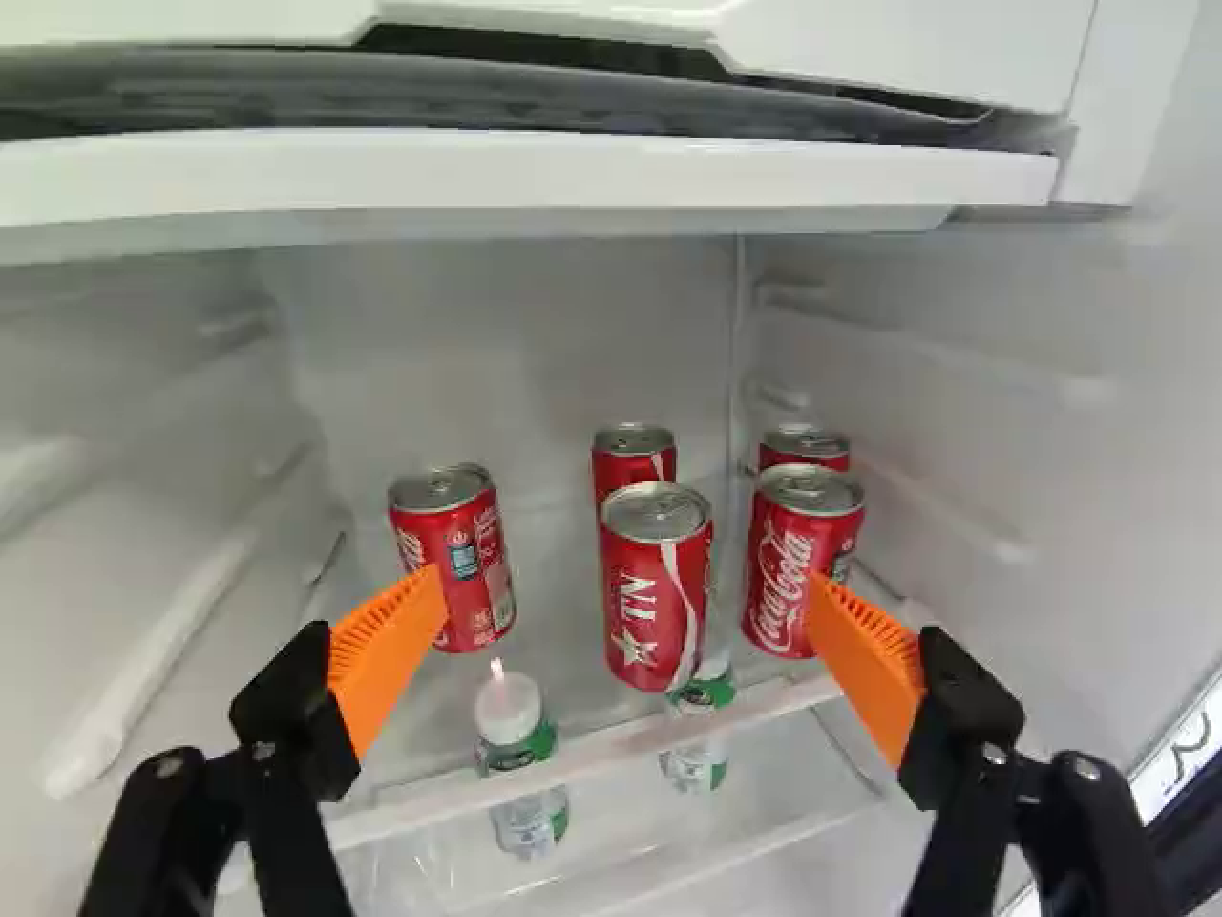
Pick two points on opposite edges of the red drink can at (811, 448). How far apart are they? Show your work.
Actual size ≈ 5.4 cm
Edges: (758, 448), (848, 448)
Apparent size = 848 - 758 = 90 px
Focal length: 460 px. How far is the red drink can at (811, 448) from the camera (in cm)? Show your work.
Distance from the camera = focal length × actual size / apparent size = 460 × 5.4 / 90 = 27.6 cm
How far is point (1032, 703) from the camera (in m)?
0.23
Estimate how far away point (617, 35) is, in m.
0.10
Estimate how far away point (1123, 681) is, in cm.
19.4
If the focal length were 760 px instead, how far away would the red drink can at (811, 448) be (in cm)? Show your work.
Distance from the camera = focal length × actual size / apparent size = 760 × 5.4 / 90 = 45.6 cm
